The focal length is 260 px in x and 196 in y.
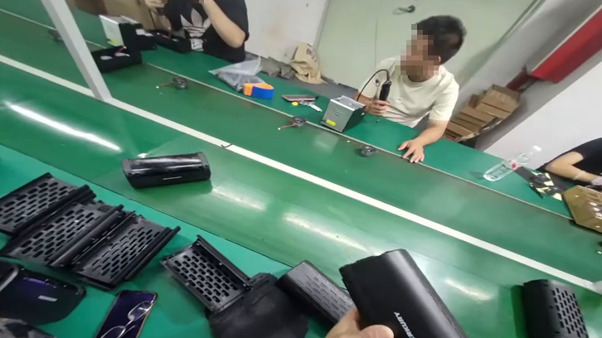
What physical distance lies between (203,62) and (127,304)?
171.3cm

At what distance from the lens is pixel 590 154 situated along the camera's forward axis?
140.7 cm

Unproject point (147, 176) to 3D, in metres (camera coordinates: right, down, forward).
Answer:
(-0.443, 0.036, 0.768)

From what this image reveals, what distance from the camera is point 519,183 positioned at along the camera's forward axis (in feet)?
4.261

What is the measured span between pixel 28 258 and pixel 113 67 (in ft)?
4.194

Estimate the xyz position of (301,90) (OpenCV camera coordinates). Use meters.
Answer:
(0.006, -0.603, 1.759)

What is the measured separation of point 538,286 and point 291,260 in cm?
77.1

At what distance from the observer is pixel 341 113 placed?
4.062ft

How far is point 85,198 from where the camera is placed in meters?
0.650

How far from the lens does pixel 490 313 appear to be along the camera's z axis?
26.06 inches

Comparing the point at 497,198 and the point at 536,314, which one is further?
the point at 497,198

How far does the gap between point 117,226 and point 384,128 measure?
4.316 ft

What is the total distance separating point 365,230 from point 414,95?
1.043 meters

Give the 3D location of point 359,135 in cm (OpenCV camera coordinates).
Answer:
(27.9, -19.6, 131.2)

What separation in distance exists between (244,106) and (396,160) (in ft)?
2.550

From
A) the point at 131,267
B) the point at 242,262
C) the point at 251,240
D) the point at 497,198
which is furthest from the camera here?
the point at 497,198

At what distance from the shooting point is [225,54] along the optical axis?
1.908 metres

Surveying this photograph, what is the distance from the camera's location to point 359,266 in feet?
1.023

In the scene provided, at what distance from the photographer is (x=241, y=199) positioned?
33.48 inches

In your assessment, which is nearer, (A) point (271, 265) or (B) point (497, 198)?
(A) point (271, 265)

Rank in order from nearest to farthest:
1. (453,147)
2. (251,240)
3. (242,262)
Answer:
(242,262), (251,240), (453,147)

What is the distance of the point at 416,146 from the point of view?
4.175 feet
